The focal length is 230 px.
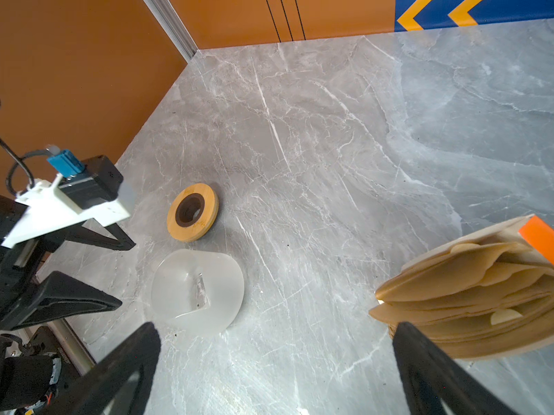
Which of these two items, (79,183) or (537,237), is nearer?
(537,237)

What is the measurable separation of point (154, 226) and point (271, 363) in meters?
0.32

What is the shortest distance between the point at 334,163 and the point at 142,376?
1.098 feet

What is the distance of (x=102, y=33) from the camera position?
0.57 meters

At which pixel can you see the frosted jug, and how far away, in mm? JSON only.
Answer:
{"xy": [199, 291], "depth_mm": 355}

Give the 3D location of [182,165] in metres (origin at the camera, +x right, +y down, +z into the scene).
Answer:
(-0.206, -0.087, 0.506)

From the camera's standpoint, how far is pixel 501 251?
0.16 meters

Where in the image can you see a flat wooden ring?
[173,222]

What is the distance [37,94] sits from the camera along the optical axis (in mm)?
503

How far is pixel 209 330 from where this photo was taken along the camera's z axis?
0.33m

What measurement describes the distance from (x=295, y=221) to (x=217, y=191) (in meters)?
0.17

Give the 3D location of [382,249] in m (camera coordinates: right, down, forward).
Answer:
(0.129, 0.048, 0.287)

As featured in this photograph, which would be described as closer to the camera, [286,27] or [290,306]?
[290,306]

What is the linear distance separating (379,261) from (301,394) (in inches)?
6.41

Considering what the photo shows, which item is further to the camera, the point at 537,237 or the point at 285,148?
the point at 285,148

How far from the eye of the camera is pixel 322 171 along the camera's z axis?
0.36 m

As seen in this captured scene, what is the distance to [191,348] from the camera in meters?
0.33

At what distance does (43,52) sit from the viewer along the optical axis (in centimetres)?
49.4

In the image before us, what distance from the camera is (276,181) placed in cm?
39.2
